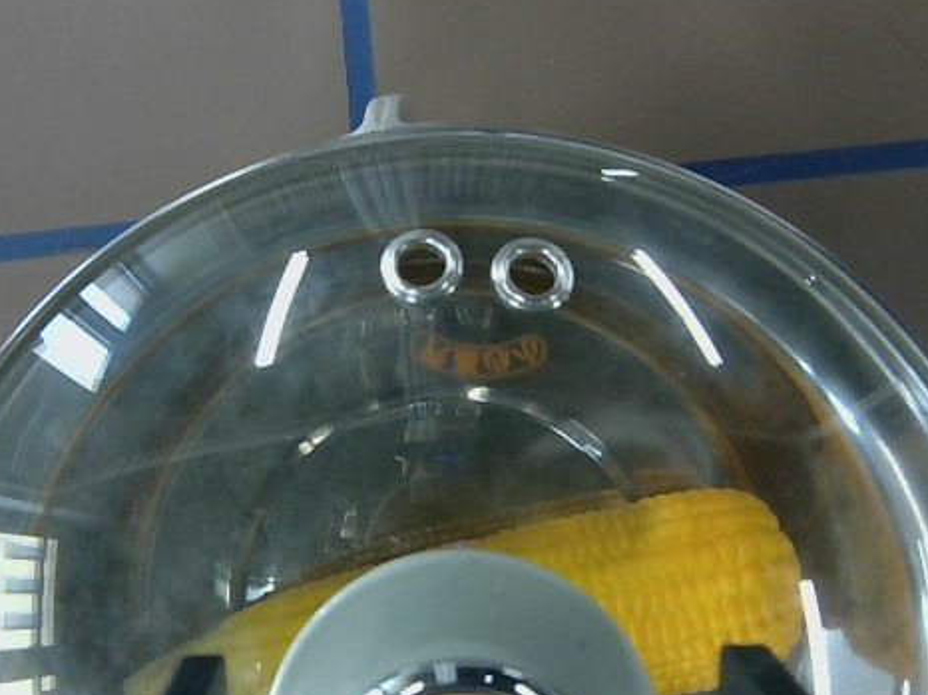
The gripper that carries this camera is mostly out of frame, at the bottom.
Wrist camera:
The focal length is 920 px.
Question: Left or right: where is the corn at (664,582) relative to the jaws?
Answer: right

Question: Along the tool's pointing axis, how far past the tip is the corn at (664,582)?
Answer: around 6.7 cm

